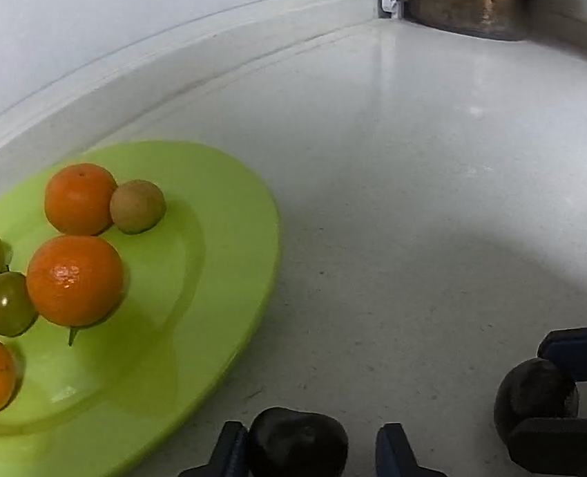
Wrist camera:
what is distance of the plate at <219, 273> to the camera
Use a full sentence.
The photo places the plate at <219, 273> at a depth of 6.3 inches.
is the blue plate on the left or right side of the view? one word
Left, but it's green.
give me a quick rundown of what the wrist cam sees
A plate holding several pieces of round fruit sits on the left side of a pale, smooth surface. Dark gripper parts and dark rounded objects show along the bottom and right edges. Part of a metallic item is visible at the top, near the wall.
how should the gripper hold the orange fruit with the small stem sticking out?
Gently, around its sides, without squeezing hard.
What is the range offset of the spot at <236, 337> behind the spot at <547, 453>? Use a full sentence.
Along the optical axis, the spot at <236, 337> is offset behind the spot at <547, 453> by 1.8 inches.
